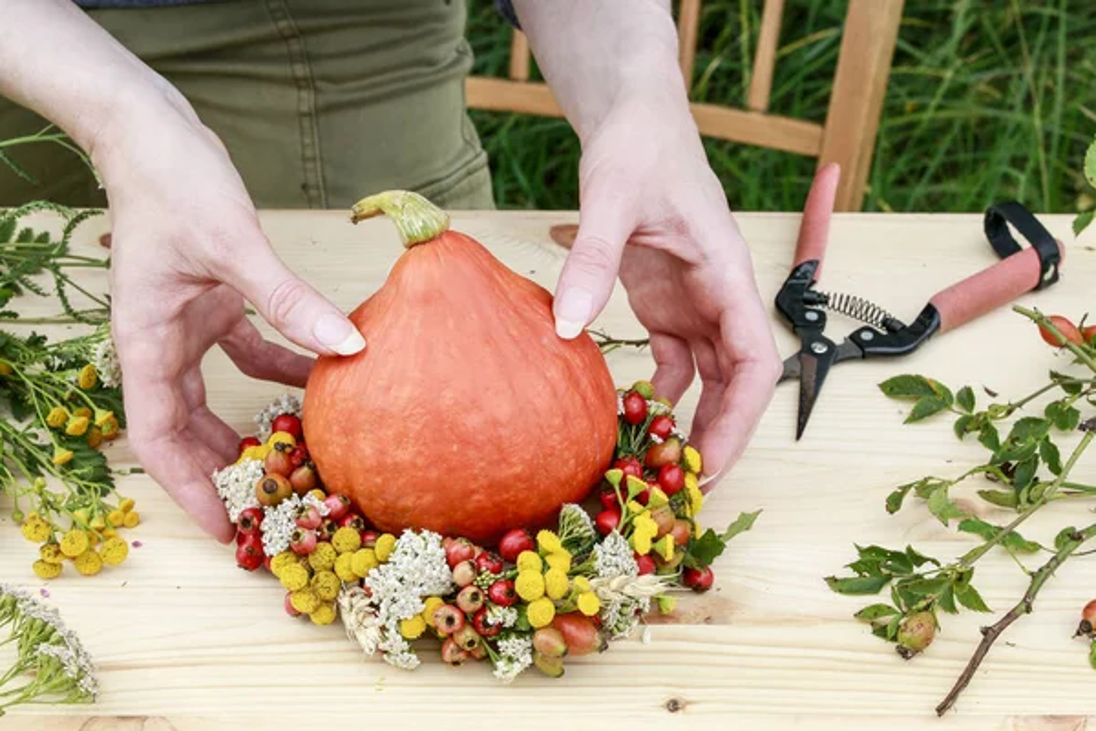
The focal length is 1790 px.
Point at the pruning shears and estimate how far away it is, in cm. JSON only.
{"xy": [879, 318], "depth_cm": 80.2}
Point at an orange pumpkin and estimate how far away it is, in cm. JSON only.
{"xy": [457, 393], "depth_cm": 61.3}
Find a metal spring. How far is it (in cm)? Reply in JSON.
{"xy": [859, 309], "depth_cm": 80.3}
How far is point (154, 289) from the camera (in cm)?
65.4
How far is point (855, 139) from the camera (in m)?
1.017
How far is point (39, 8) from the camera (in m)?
0.686
